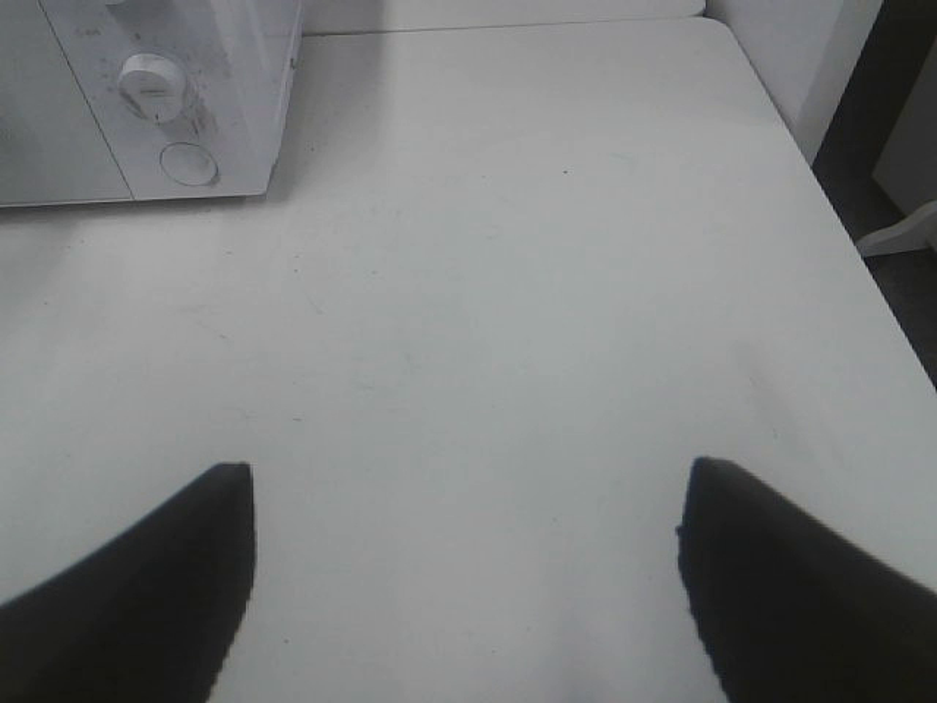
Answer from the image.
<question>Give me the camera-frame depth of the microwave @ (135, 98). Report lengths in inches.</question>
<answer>17.1 inches</answer>
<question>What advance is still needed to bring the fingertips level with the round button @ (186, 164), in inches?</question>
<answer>15.7 inches</answer>
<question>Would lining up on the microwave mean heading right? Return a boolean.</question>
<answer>false</answer>
